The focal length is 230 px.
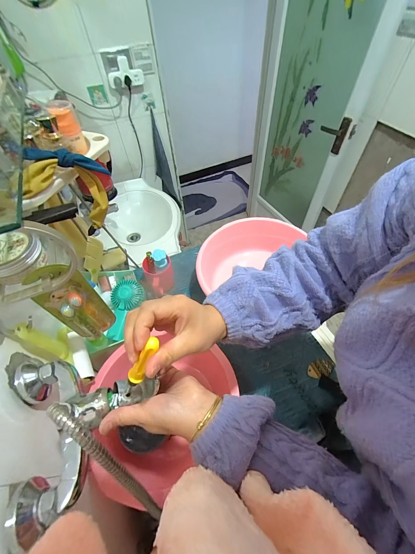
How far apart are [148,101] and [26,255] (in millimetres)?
1115

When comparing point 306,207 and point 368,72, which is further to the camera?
point 306,207

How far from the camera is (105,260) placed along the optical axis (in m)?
0.775

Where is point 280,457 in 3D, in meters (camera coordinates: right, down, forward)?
(0.074, 0.183, 0.237)

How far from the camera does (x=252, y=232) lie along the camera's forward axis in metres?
0.724

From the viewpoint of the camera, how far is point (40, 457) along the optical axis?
0.299 meters

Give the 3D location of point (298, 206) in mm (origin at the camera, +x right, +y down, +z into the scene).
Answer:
(615, -477, 1576)

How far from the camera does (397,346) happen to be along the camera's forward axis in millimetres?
198

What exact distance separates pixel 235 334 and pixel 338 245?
0.168 m

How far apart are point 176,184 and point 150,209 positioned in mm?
430

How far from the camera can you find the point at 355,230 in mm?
266

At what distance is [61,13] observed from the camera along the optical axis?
2.707ft

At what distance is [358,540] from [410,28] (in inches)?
50.27

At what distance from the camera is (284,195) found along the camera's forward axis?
4.937 feet

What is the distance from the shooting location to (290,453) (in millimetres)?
242

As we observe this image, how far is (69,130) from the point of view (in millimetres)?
416

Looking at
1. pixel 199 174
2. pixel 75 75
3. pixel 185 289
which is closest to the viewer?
pixel 185 289

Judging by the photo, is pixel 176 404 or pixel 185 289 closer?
pixel 176 404

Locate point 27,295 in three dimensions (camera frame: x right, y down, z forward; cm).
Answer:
(-22.1, 2.2, 28.6)

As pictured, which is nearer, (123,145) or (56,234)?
(56,234)

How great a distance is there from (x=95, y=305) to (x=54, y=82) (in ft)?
3.346

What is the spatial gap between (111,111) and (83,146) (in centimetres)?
78.3

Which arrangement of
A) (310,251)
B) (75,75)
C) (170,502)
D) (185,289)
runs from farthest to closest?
(75,75), (185,289), (310,251), (170,502)
